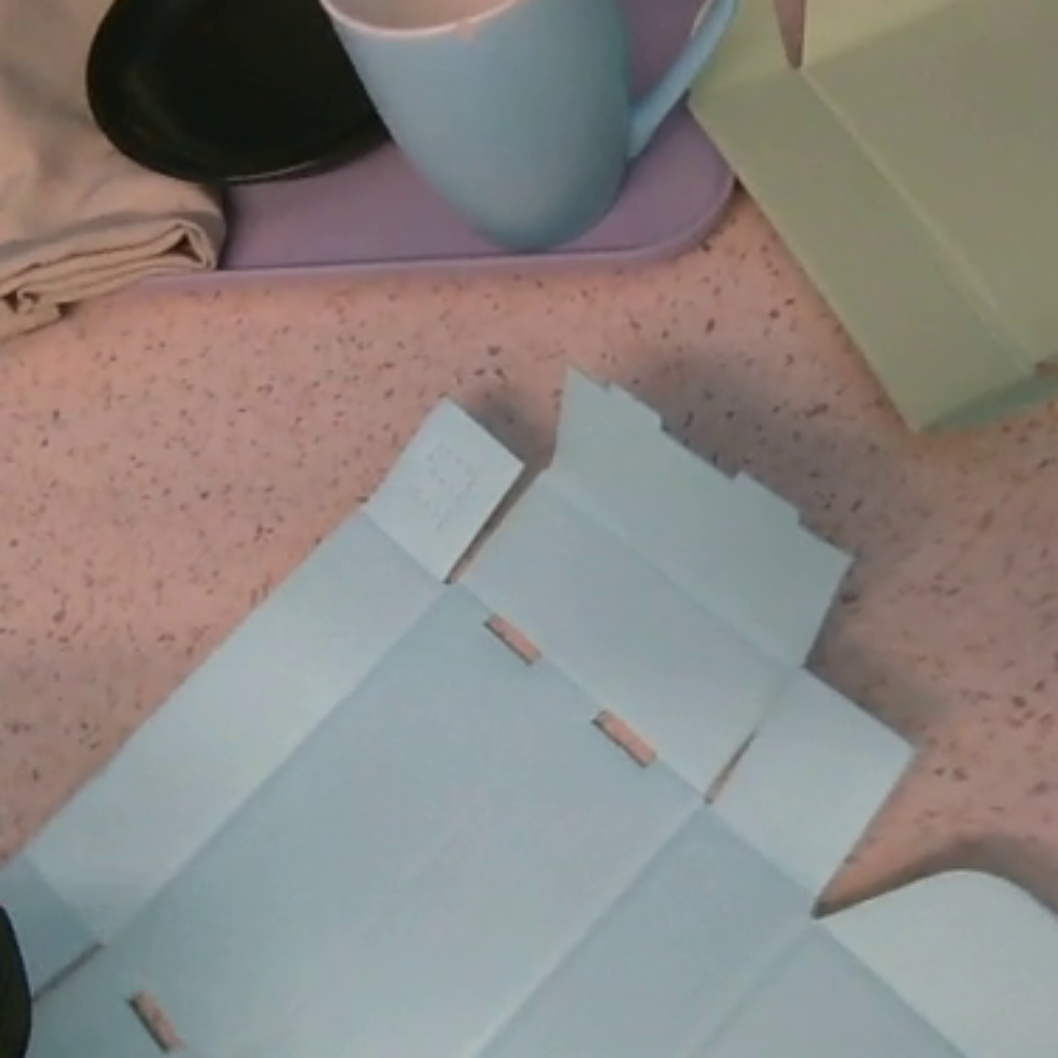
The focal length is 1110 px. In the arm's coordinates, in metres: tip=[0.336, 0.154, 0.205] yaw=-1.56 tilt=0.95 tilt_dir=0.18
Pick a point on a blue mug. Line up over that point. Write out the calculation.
Blue mug: pixel (495, 32)
Spot straight below the gripper: (749, 1054)
Error right in the picture ≈ -0.035 m
Error up in the picture ≈ 0.238 m
Picture right, in the arm's axes = (cos(yaw), sin(yaw)) = (cos(-1.56), sin(-1.56)) = (0.011, -1.000)
Picture up, in the arm's axes = (-sin(yaw), cos(yaw)) = (1.000, 0.011)
Move = error right × picture right + error up × picture up = -0.035 × (0.011, -1.000) + 0.238 × (1.000, 0.011) = (0.238, 0.038) m
New position = tip + move = (0.336, 0.154) + (0.238, 0.038) = (0.574, 0.192) m
Distance to move = √(0.238² + 0.038²) = 0.241 m
Already lined up (within 0.02 m)? 0.241 ≥ 0.02, so no
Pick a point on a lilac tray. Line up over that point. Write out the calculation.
Lilac tray: pixel (339, 235)
Spot straight below the gripper: (749, 1054)
Error right in the picture ≈ -0.123 m
Error up in the picture ≈ 0.275 m
Picture right, in the arm's axes = (cos(yaw), sin(yaw)) = (cos(-1.56), sin(-1.56)) = (0.011, -1.000)
Picture up, in the arm's axes = (-sin(yaw), cos(yaw)) = (1.000, 0.011)
Move = error right × picture right + error up × picture up = -0.123 × (0.011, -1.000) + 0.275 × (1.000, 0.011) = (0.274, 0.126) m
New position = tip + move = (0.336, 0.154) + (0.274, 0.126) = (0.610, 0.280) m
Distance to move = √(0.274² + 0.126²) = 0.302 m
Already lined up (within 0.02 m)? 0.302 ≥ 0.02, so no
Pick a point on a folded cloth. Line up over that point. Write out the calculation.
Folded cloth: pixel (57, 131)
Spot straight below the gripper: (749, 1054)
Error right in the picture ≈ -0.235 m
Error up in the picture ≈ 0.333 m
Picture right, in the arm's axes = (cos(yaw), sin(yaw)) = (cos(-1.56), sin(-1.56)) = (0.011, -1.000)
Picture up, in the arm's axes = (-sin(yaw), cos(yaw)) = (1.000, 0.011)
Move = error right × picture right + error up × picture up = -0.235 × (0.011, -1.000) + 0.333 × (1.000, 0.011) = (0.330, 0.239) m
New position = tip + move = (0.336, 0.154) + (0.330, 0.239) = (0.666, 0.393) m
Distance to move = √(0.330² + 0.239²) = 0.407 m
Already lined up (within 0.02 m)? 0.407 ≥ 0.02, so no
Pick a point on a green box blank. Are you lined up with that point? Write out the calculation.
Green box blank: pixel (1045, 131)
Spot straight below the gripper: (749, 1054)
Error right in the picture ≈ 0.117 m
Error up in the picture ≈ 0.260 m
Picture right, in the arm's axes = (cos(yaw), sin(yaw)) = (cos(-1.56), sin(-1.56)) = (0.011, -1.000)
Picture up, in the arm's axes = (-sin(yaw), cos(yaw)) = (1.000, 0.011)
Move = error right × picture right + error up × picture up = 0.117 × (0.011, -1.000) + 0.260 × (1.000, 0.011) = (0.261, -0.114) m
New position = tip + move = (0.336, 0.154) + (0.261, -0.114) = (0.597, 0.040) m
Distance to move = √(0.261² + (-0.114)²) = 0.285 m
Lined up (within 0.02 m)? 0.285 ≥ 0.02, so no
